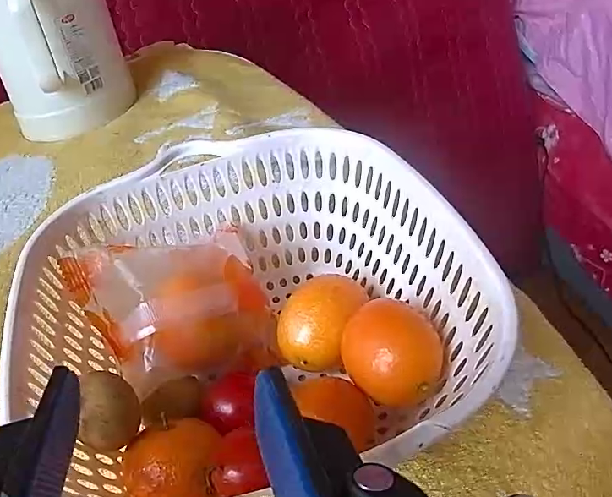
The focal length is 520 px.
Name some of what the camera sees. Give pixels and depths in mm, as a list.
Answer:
- white perforated basket (338, 197): 247 mm

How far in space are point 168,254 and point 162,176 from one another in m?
0.046

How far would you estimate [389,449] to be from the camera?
122 millimetres

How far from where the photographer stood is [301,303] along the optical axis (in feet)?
0.690

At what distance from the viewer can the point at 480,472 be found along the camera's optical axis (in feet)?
0.599

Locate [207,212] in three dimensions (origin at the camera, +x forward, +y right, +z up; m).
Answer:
(0.245, -0.047, 0.017)

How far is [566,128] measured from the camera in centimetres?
105.3

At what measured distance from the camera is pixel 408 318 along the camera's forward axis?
0.594 feet

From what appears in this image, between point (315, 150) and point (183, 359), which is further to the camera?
point (315, 150)

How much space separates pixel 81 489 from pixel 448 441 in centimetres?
13.9

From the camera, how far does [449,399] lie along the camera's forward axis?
172mm

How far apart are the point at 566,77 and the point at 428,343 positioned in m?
1.089

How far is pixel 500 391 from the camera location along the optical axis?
0.213 metres

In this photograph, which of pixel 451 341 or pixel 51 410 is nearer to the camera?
pixel 51 410

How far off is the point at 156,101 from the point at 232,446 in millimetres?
384

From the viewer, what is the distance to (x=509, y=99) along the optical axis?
3.465 ft

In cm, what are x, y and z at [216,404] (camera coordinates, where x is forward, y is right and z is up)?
(18.8, -3.2, -5.9)

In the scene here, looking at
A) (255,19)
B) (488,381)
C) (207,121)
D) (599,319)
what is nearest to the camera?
(488,381)
